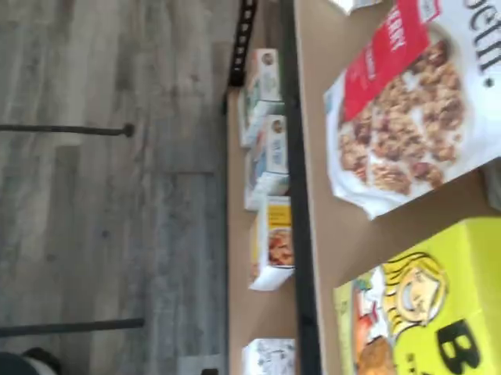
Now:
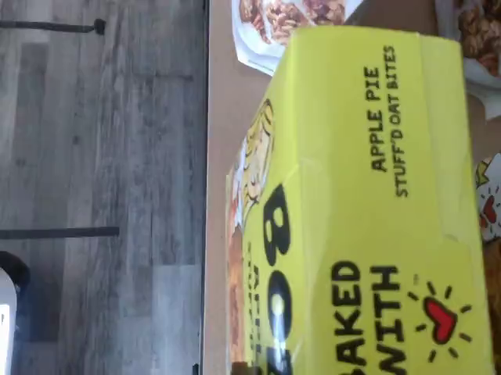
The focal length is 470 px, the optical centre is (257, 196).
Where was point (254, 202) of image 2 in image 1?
[415, 324]
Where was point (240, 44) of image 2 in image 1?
[338, 184]
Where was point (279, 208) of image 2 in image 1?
[463, 336]
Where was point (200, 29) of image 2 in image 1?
[219, 131]
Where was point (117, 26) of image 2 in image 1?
[144, 130]
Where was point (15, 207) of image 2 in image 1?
[45, 300]
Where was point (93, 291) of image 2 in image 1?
out of view
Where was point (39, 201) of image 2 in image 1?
[68, 294]
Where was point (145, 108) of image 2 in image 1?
[170, 203]
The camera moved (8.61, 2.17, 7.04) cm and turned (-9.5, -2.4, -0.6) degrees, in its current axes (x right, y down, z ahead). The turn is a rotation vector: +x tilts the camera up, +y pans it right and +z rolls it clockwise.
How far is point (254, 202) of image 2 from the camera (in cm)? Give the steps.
Same point in image 1: (415, 324)
Lens distortion: small
Corrected for the turn = (415, 324) rotated by (9.5, 2.4, 0.6) degrees = (431, 246)
Parallax in x = 431 - 254 = 177 px
Pixels from centre = 431 - 257 = 174 px
Depth = (focal length * move right - pixels from centre * move ahead) / parallax = (470 * 8.61 - 174 * 7.04) / 177 = (4046.7 - 1224.96) / 177 = 2821.74 / 177 = 15.9 cm
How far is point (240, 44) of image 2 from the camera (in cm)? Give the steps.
Same point in image 1: (338, 184)
Lens distortion: small
Corrected for the turn = (338, 184) rotated by (9.5, 2.4, 0.6) degrees = (361, 106)
Parallax in x = 361 - 240 = 121 px
Pixels from centre = 361 - 257 = 104 px
Depth = (focal length * move right - pixels from centre * move ahead) / parallax = (470 * 8.61 - 104 * 7.04) / 121 = (4046.7 - 732.16) / 121 = 3314.54 / 121 = 27.4 cm
